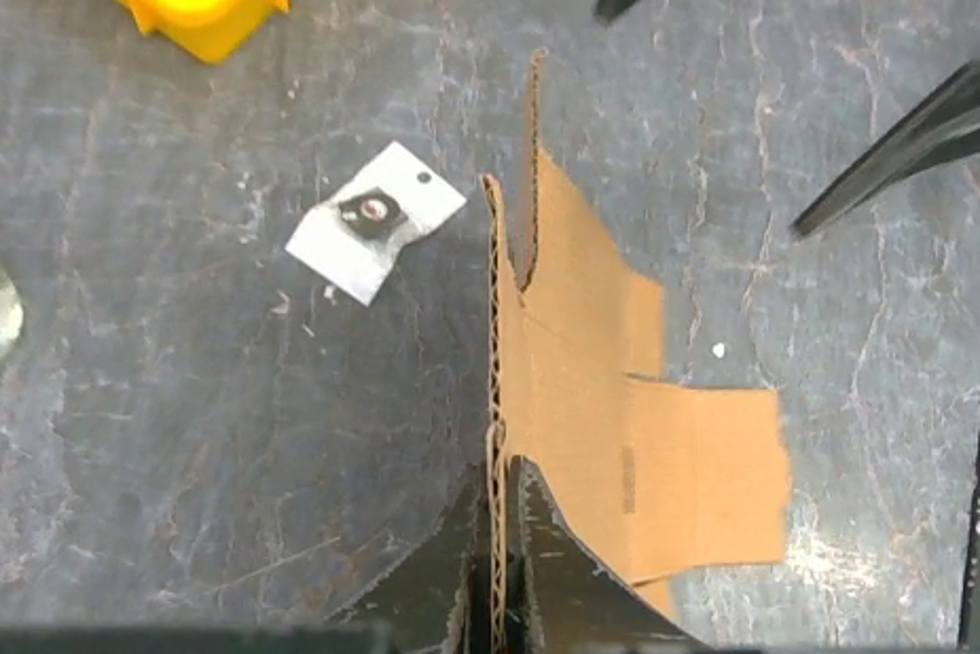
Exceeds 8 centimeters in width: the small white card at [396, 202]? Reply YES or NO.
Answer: NO
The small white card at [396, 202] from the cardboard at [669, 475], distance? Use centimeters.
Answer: 19.5 centimeters
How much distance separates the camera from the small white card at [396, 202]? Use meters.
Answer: 0.429 meters
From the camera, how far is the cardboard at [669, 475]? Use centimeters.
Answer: 40.4 centimeters
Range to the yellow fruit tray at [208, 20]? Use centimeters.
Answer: 39.2 centimeters
